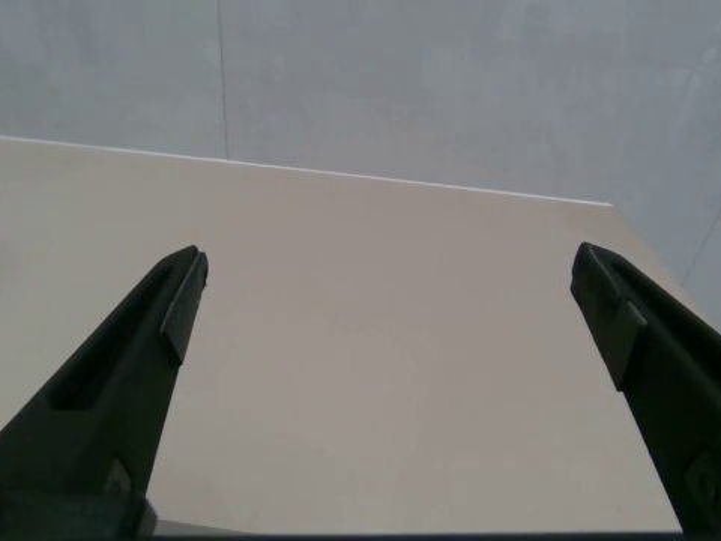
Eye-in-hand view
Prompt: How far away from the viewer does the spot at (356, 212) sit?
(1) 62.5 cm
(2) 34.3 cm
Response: (1) 62.5 cm

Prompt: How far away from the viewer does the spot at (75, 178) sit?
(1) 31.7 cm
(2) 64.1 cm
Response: (2) 64.1 cm

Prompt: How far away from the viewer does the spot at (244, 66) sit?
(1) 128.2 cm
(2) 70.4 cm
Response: (2) 70.4 cm

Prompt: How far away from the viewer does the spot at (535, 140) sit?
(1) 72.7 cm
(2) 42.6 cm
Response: (1) 72.7 cm

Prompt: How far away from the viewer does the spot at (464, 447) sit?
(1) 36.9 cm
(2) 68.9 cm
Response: (1) 36.9 cm

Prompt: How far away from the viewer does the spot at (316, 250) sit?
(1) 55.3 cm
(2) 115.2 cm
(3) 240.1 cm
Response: (1) 55.3 cm

